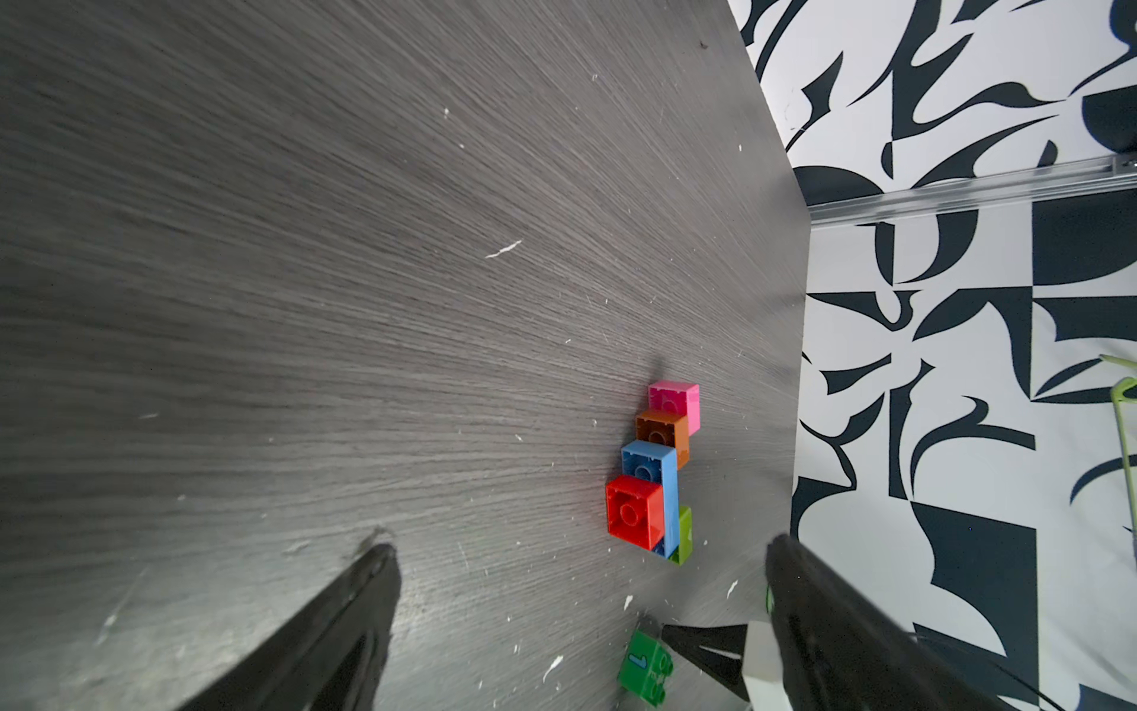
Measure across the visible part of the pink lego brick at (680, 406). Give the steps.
Real size: about 3.4 cm
Edges: (650, 408), (698, 406)
Size in the image = sqrt((698 - 650)^2 + (408 - 406)^2) = 48 px
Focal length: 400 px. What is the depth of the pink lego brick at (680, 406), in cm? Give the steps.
Distance from the camera = focal length * real size / size in the image = 400 * 3.4 / 48 = 28.3 cm
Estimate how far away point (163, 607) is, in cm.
10.3
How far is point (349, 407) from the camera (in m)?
0.14
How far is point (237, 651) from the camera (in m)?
0.12
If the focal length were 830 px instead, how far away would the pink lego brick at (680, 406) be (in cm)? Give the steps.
Distance from the camera = focal length * real size / size in the image = 830 * 3.4 / 48 = 58.8 cm
